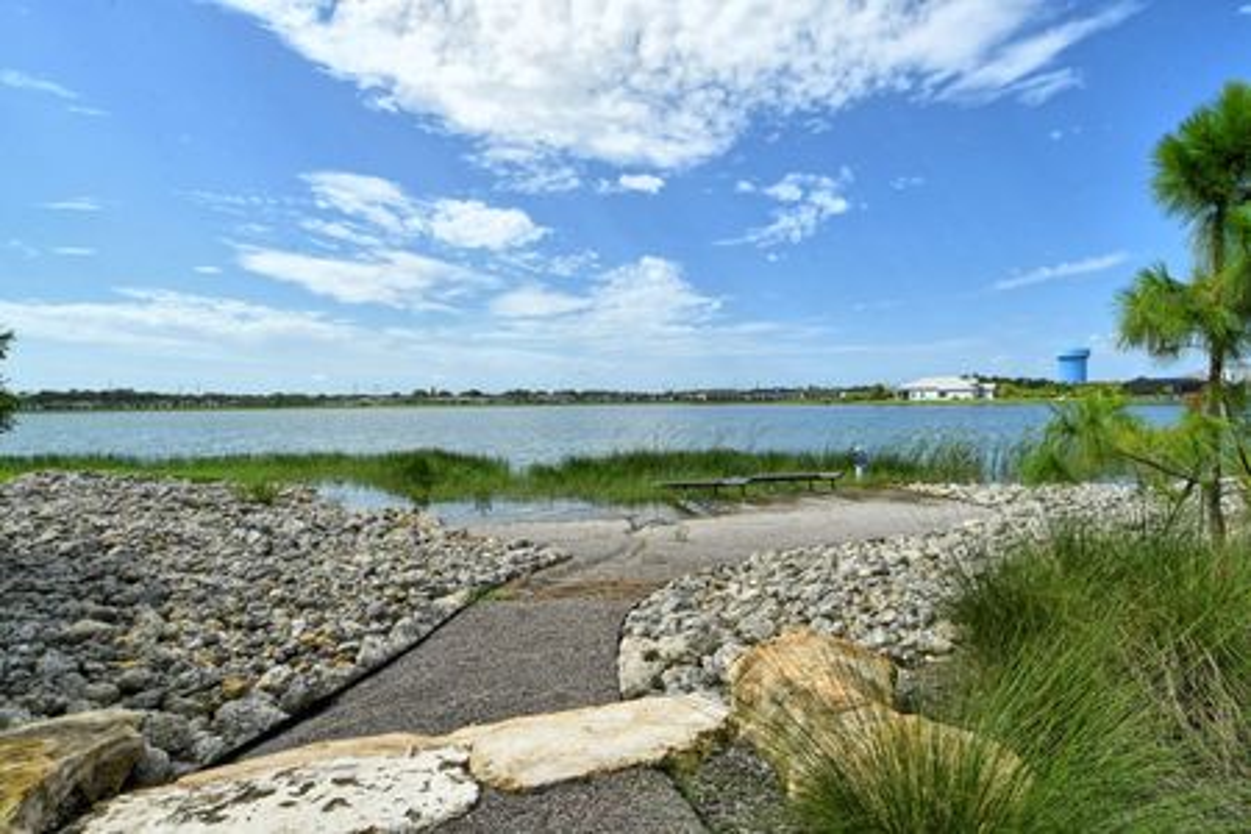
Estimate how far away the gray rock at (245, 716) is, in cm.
419.5
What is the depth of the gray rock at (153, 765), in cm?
346.1
